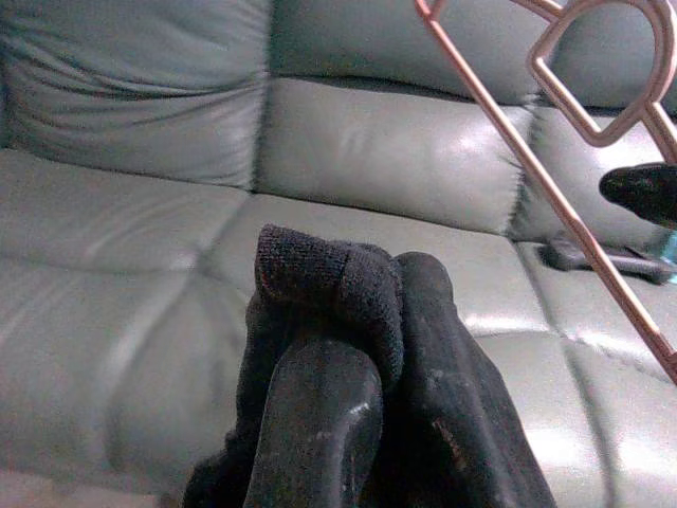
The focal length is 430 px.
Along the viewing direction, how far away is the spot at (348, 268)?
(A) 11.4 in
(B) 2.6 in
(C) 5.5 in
(B)

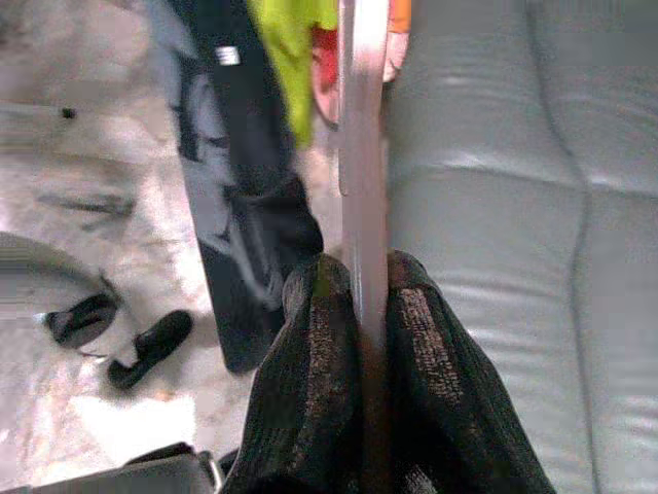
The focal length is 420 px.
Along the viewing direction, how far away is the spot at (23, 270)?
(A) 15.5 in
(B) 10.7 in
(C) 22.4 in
(A)

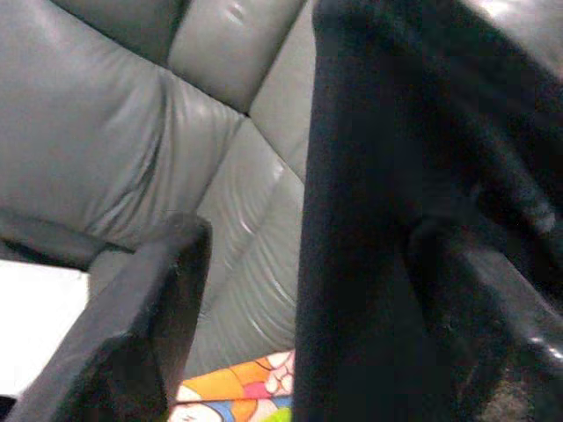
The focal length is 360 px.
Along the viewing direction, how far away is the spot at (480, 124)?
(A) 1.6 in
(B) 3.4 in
(B)

